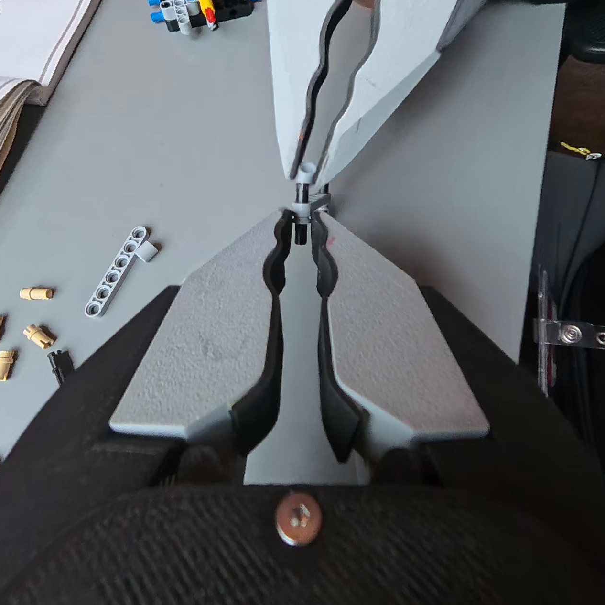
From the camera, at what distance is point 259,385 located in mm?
74

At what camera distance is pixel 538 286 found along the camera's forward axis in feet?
0.901

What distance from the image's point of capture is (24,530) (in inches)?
2.24

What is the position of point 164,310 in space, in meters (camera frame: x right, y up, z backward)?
(-0.032, -0.001, -0.089)

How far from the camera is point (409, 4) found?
0.116 metres

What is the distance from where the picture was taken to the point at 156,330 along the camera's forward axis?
8.4 centimetres

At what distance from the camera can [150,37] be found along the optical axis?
22.7 centimetres

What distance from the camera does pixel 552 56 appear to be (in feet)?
0.709

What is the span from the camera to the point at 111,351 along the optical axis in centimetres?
8.0

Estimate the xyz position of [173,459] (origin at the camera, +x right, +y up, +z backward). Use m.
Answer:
(-0.021, -0.024, -0.065)

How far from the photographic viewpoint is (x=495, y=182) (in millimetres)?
193

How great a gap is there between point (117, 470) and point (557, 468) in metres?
0.067

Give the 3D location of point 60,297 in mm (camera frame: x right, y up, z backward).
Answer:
(-112, 4, -180)

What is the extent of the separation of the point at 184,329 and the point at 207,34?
0.232 meters

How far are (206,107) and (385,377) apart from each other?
0.199m

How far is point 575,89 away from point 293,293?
130.3 centimetres
